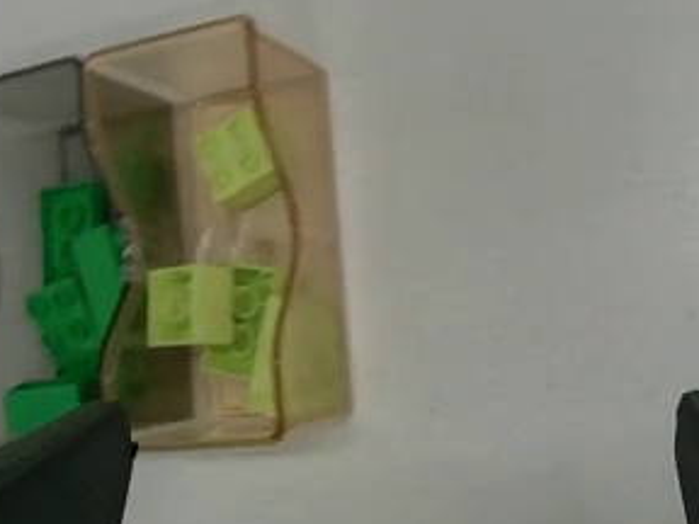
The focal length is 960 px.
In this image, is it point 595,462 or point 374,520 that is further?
point 374,520

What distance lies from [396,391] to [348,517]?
5.8 centimetres

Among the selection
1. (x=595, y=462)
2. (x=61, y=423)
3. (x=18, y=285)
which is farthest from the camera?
(x=18, y=285)

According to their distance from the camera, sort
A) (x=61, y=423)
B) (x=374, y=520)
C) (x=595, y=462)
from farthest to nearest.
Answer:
(x=374, y=520)
(x=595, y=462)
(x=61, y=423)

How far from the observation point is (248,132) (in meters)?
0.411

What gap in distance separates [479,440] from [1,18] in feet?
1.073

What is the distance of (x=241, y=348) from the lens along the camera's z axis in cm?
40.3

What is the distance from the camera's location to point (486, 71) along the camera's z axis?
1.275 feet

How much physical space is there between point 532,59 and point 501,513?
0.181 metres

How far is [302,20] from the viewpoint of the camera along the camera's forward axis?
0.428m

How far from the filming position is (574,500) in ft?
1.186

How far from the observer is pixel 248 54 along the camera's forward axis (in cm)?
36.0

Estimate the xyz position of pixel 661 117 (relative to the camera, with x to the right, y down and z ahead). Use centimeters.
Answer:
(11.8, -5.5, 35.6)

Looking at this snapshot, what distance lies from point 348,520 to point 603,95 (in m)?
0.203

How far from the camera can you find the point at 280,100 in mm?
398

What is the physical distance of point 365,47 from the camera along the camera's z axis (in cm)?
41.4

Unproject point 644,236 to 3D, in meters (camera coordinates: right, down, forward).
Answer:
(0.112, -0.010, 0.356)

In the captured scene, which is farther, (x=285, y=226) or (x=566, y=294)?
(x=285, y=226)

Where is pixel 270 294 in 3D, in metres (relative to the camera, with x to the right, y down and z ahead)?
(-0.031, 0.014, 0.396)

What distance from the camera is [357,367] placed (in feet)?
1.333

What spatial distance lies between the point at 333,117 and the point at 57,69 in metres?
0.115

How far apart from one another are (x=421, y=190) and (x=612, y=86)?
3.46 inches

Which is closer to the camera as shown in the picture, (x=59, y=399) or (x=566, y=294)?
(x=566, y=294)
